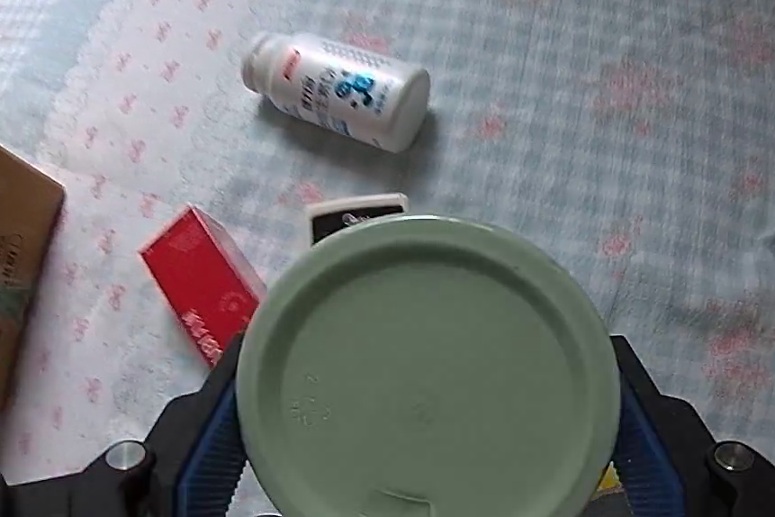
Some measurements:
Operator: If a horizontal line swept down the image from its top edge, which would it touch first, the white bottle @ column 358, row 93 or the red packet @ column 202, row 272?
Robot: the white bottle
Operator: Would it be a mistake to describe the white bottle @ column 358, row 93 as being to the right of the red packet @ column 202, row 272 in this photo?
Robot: no
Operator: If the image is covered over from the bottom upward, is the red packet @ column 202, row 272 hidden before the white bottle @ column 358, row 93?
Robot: yes
